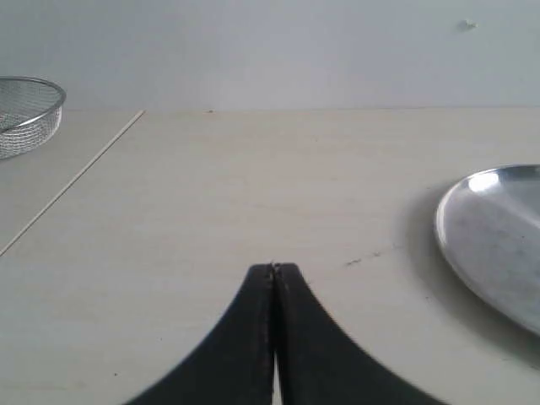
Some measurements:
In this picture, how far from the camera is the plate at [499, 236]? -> 39.6cm.
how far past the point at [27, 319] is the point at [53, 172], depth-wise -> 21.6cm.
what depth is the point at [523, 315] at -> 31.7cm.
